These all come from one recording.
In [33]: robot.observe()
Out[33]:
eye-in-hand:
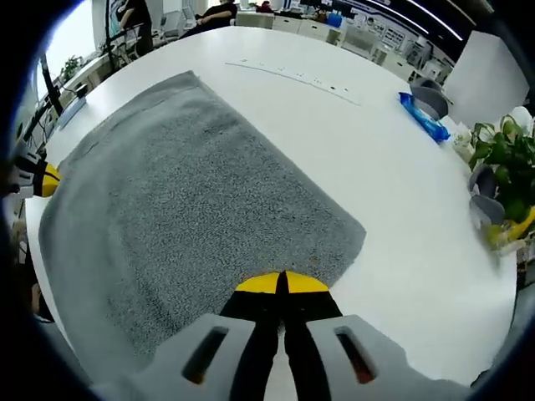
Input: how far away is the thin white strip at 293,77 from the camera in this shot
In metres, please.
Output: It's 0.274m away.
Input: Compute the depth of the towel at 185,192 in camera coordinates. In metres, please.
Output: Somewhere near 0.128m.
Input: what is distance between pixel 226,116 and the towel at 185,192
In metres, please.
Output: Roughly 0.095m in a straight line.
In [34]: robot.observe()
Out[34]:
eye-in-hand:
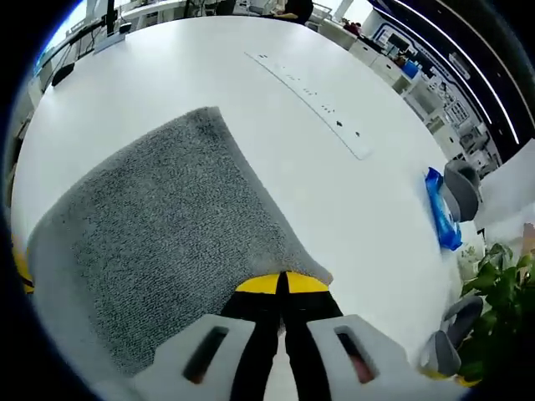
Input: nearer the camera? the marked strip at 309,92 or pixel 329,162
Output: Pixel 329,162, I think.
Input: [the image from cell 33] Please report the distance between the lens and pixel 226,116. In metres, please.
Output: The depth is 0.171m.
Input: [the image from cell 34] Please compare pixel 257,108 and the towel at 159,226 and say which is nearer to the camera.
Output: Looks like the towel at 159,226.
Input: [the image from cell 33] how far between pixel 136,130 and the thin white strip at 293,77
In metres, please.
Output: 0.272m
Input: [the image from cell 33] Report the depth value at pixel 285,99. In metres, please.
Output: Approximately 0.230m.
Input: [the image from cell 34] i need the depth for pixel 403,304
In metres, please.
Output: 0.148m.
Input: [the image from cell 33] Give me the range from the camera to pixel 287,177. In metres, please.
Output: Somewhere near 0.145m.
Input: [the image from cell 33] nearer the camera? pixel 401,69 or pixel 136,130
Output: Pixel 136,130 sits closer.
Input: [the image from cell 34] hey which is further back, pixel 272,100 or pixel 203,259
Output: Pixel 272,100.
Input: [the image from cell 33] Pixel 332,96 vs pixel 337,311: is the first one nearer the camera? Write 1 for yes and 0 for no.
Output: 0
